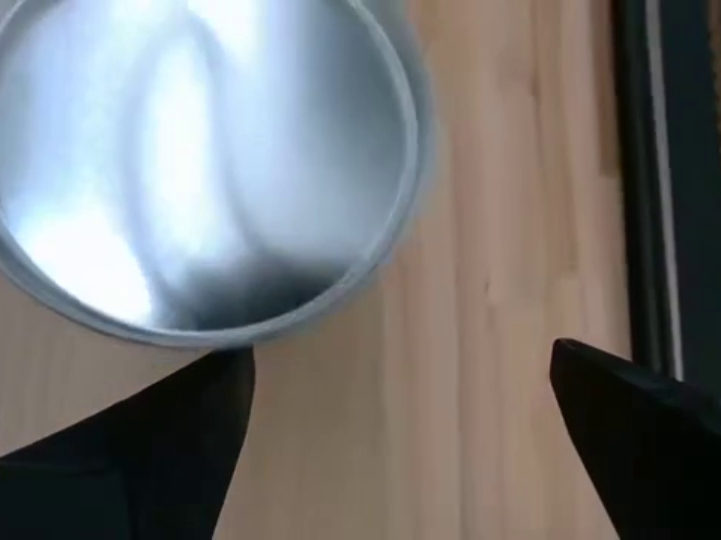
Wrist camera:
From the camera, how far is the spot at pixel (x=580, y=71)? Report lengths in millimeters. 369
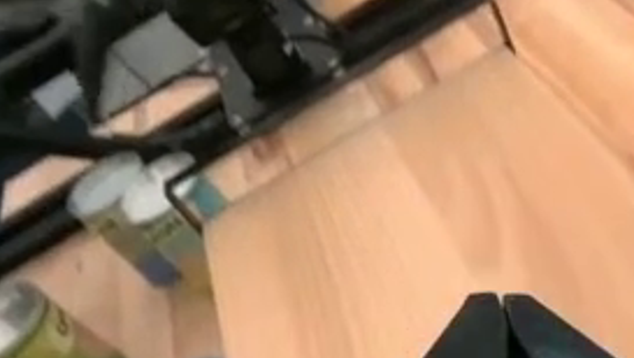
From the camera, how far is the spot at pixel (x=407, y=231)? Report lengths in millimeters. 346
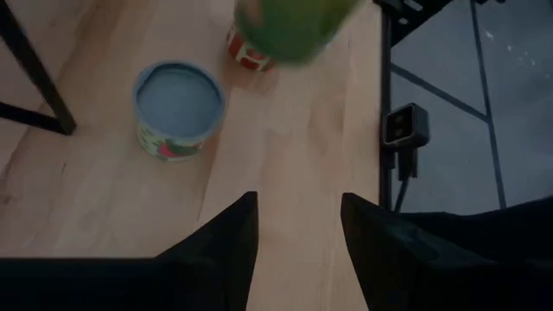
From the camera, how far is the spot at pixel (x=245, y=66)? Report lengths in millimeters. 301
